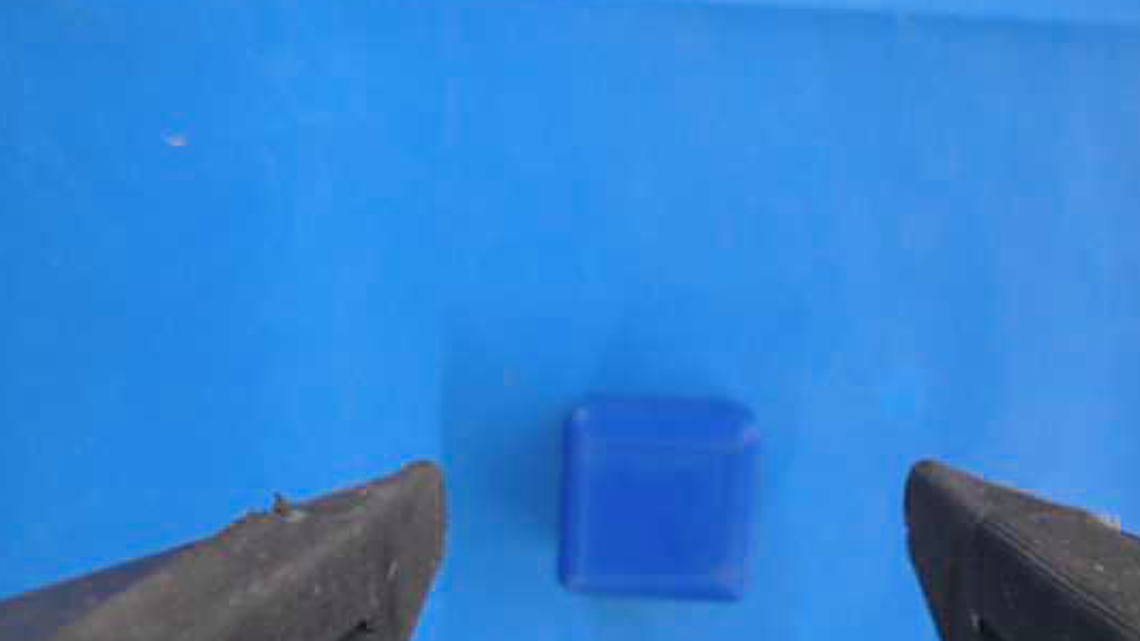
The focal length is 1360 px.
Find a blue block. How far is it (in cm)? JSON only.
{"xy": [658, 498], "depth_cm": 28.2}
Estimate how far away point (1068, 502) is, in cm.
32.5
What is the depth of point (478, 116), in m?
0.311
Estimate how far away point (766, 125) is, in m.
0.312
